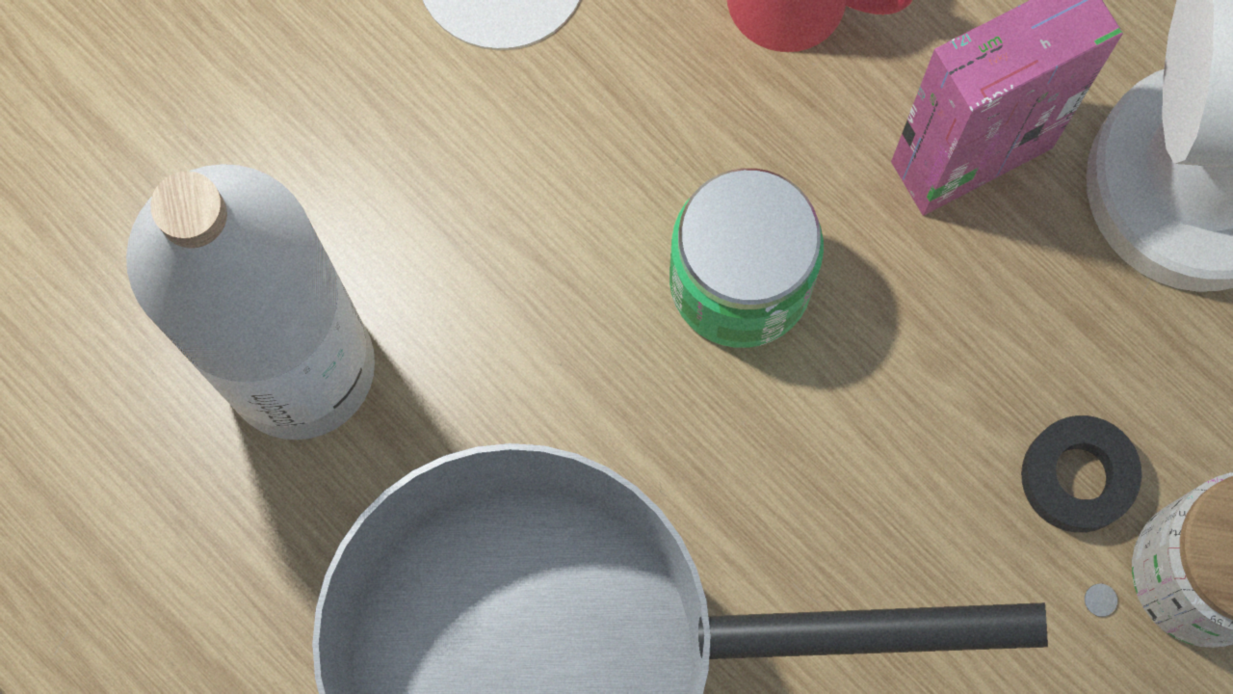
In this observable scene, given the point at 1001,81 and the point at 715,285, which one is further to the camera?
the point at 715,285

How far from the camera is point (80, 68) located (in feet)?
4.055

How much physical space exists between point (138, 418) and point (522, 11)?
329 mm

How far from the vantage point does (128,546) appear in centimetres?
117.0

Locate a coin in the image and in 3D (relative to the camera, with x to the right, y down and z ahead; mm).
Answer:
[1100,600], at (270, 141, 1158)

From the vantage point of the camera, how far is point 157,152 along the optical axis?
48.17 inches

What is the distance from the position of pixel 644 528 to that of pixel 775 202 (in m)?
0.190

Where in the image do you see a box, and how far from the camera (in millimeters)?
(1001, 95), 1037 millimeters

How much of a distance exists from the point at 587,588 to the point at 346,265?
9.26 inches

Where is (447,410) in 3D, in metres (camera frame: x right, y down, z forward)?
(-0.097, 0.036, 1.187)

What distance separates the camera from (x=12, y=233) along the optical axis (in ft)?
3.979

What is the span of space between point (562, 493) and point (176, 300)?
0.995ft

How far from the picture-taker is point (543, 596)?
1.158 meters

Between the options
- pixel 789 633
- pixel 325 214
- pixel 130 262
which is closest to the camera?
pixel 130 262

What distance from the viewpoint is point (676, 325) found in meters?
1.197

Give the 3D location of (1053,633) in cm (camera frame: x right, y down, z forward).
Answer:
(24.3, 16.0, 115.6)

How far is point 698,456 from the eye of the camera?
3.871 ft

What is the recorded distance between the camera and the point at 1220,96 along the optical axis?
990mm

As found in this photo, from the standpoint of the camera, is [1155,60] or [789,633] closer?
[789,633]
